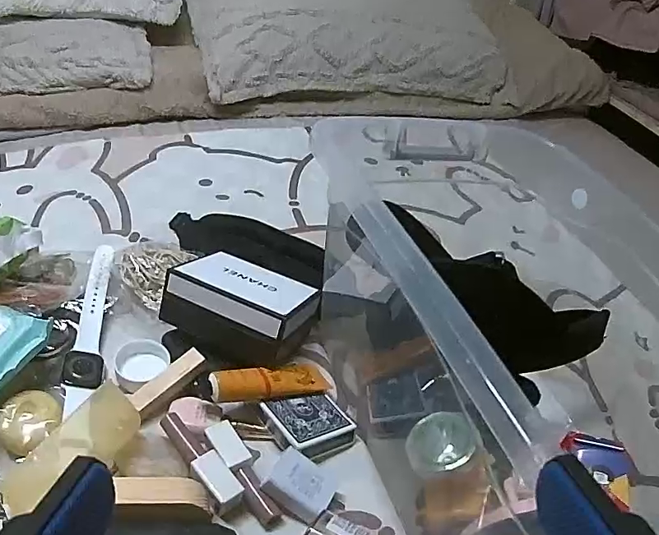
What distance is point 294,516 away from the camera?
333 mm

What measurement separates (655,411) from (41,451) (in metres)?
0.581

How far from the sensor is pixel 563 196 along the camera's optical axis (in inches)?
18.02

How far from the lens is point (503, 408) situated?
193 millimetres

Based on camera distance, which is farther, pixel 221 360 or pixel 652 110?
pixel 652 110

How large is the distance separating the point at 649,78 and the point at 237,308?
1371 mm

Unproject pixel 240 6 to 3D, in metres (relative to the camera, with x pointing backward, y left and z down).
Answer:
(-0.902, 0.172, -0.522)

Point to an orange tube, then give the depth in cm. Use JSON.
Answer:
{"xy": [273, 384], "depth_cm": 39.0}

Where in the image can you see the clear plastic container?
[499,403]

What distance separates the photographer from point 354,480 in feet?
1.200

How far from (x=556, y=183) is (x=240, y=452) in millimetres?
383

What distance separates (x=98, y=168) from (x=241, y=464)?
1.650ft

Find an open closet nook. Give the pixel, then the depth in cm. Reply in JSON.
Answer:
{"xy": [647, 25], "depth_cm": 100.1}

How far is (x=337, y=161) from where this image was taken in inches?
13.51

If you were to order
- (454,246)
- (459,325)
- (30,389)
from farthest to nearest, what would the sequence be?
(454,246)
(30,389)
(459,325)

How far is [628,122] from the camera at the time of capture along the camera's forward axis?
1.181 meters

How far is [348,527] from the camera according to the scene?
29.2 centimetres

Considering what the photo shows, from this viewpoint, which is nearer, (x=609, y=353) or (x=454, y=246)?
(x=609, y=353)

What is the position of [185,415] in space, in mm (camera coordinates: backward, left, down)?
(-373, 113, 115)

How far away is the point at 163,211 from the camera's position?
602mm

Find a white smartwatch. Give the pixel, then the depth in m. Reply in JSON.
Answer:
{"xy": [88, 329], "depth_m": 0.419}
